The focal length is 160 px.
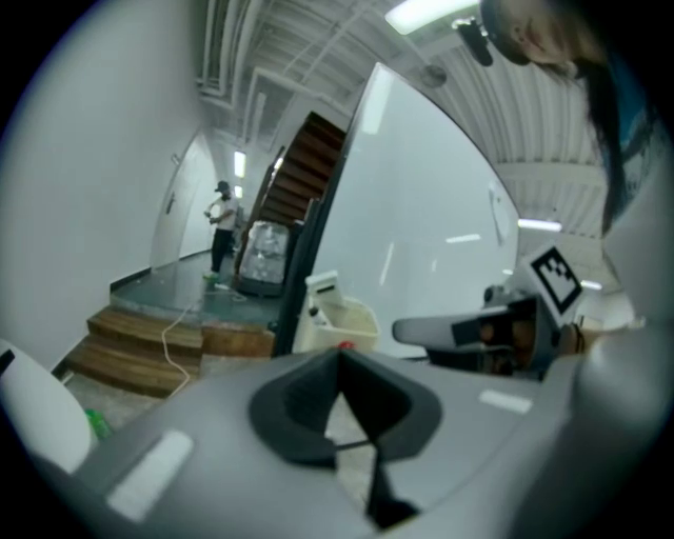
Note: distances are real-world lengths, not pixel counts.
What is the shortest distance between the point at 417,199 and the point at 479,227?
35.4 centimetres

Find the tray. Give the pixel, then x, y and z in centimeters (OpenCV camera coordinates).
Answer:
[353,322], at (2.7, 9.7, 28.1)

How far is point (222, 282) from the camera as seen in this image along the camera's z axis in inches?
82.02

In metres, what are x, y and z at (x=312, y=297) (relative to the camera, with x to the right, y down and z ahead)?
(-0.043, 0.045, 0.255)

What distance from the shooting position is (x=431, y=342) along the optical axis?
114 mm

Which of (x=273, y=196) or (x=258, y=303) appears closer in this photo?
(x=258, y=303)

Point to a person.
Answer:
[221,227]

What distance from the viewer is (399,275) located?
1.210ft

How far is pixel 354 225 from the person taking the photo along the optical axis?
321mm

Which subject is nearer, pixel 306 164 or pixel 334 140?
pixel 334 140

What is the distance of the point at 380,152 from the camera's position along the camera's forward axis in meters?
0.321

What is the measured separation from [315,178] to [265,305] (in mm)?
2087

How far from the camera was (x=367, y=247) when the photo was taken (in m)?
0.334

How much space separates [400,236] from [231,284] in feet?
8.257

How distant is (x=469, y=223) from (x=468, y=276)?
186mm

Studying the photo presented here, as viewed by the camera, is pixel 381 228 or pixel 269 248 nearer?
pixel 381 228

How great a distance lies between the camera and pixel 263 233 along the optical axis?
7.034 feet

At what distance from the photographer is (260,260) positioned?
83.74 inches

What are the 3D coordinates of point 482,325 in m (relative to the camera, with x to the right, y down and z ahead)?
(0.112, 0.044, 0.095)
